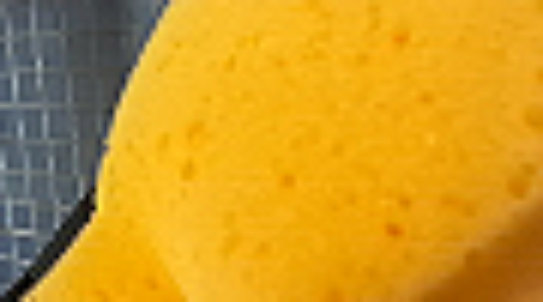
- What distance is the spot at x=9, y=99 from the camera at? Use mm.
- 758 mm
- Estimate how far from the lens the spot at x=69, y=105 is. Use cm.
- 71.7 cm
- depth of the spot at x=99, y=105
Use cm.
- 69.8 cm
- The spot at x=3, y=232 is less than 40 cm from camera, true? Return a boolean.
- false
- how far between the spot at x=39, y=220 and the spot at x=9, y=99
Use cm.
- 19.6 cm
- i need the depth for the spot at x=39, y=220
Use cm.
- 78.9 cm
